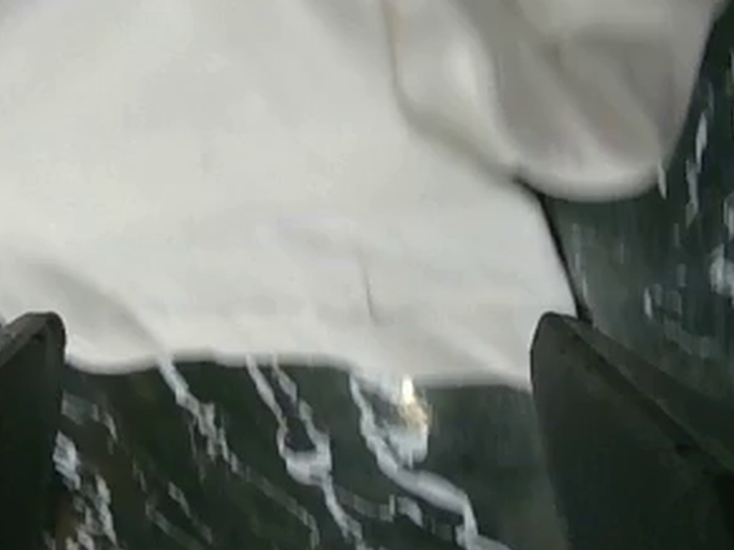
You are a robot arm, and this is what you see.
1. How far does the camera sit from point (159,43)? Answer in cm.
20.9
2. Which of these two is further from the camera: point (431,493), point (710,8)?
point (431,493)
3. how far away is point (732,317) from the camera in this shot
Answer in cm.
23.0
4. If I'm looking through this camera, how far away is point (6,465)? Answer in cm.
12.0
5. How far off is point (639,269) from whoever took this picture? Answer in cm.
22.8
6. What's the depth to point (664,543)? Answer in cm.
10.0
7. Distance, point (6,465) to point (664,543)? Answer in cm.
7.6
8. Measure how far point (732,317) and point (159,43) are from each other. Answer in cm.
14.3
